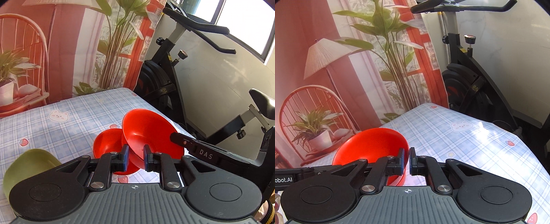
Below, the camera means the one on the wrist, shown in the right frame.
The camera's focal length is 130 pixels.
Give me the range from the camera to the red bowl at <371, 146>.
7.9 inches
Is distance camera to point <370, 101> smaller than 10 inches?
nope
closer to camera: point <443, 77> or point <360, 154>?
point <360, 154>
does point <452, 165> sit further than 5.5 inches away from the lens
nope
